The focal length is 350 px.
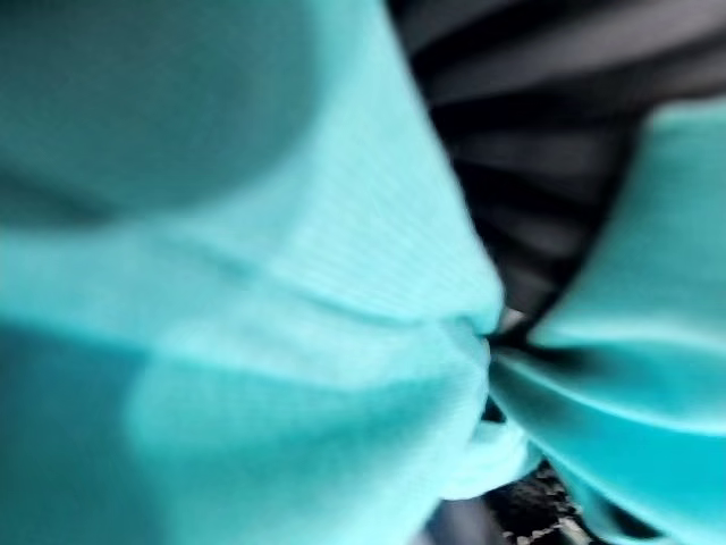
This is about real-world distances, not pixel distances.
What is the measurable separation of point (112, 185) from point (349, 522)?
0.056 m

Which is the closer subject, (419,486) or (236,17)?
(236,17)

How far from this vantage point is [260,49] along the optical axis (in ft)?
0.131

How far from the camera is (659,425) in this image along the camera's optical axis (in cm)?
7.4

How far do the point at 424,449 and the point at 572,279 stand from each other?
1.82 inches

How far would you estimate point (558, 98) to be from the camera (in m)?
0.088

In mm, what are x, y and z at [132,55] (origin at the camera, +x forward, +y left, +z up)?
(41, 28, 27)

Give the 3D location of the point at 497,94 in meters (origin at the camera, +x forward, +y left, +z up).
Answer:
(0.058, -0.020, 0.032)

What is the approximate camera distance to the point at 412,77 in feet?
0.202

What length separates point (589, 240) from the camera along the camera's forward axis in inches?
2.64

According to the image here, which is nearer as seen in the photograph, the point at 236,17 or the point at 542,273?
the point at 236,17

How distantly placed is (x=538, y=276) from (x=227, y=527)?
7.0 centimetres

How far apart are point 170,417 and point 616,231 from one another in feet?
0.252

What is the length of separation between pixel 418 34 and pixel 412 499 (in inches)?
3.16

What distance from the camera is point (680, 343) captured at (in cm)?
6.6

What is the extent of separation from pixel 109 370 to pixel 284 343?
0.80 inches

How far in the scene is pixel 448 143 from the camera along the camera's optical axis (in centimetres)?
6.7

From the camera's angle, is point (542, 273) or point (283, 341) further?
point (542, 273)

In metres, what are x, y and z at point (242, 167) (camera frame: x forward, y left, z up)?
(0.041, 0.015, 0.015)

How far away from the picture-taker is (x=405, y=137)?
1.82 inches

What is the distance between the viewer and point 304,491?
0.052m
